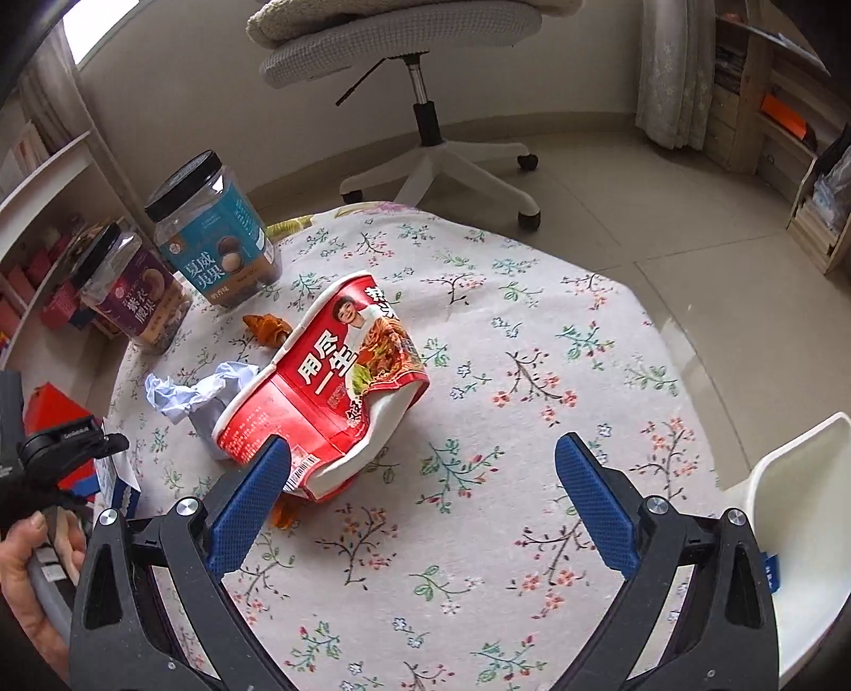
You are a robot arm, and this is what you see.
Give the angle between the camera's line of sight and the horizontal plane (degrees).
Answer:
54
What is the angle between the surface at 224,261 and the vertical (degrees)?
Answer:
1
